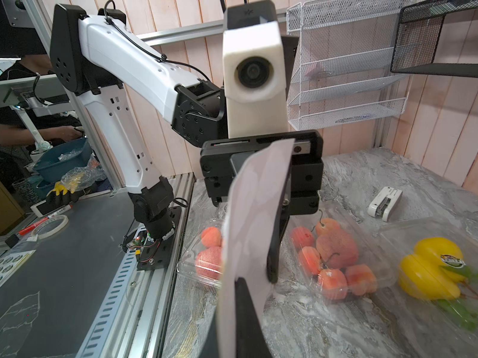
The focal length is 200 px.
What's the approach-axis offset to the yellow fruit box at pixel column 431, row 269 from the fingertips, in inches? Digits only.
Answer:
5.5
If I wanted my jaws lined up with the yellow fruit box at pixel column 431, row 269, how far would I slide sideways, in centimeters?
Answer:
right 27.9
